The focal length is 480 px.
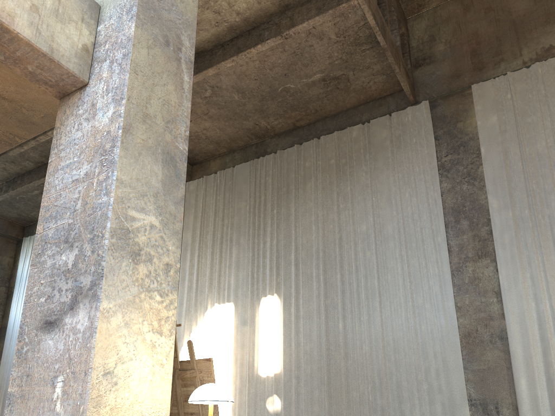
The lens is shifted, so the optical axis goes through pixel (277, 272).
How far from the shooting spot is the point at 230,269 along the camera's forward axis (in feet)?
43.6

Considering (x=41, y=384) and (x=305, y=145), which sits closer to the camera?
(x=41, y=384)

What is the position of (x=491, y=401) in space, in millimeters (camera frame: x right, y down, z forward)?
(4118, 2475, 9151)

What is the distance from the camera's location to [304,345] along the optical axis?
11.4 metres

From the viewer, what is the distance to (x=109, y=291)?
2.66 meters

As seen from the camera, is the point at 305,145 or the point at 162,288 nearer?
the point at 162,288

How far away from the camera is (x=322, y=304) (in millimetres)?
11526

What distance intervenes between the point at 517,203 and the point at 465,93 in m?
3.17

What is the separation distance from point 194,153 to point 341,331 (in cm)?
757

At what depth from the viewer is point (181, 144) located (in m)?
3.44

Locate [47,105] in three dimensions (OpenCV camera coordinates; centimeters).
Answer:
(-209, -152, 432)

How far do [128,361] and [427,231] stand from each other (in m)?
9.06

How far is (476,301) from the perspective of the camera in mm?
9801

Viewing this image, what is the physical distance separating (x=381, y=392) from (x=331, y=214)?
4.54 metres

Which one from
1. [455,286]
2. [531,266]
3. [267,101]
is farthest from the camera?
[267,101]

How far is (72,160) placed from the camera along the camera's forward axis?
3.13 meters

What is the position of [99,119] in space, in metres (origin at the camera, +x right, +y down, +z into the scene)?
(-1.16, -1.00, 3.10)

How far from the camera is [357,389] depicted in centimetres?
1042

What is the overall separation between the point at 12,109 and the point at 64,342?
285 centimetres

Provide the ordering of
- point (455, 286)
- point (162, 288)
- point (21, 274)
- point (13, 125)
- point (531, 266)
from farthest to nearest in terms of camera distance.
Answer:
1. point (21, 274)
2. point (455, 286)
3. point (531, 266)
4. point (13, 125)
5. point (162, 288)

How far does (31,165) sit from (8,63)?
14.1 m

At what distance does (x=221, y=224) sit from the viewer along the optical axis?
13896 millimetres

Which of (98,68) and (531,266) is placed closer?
(98,68)
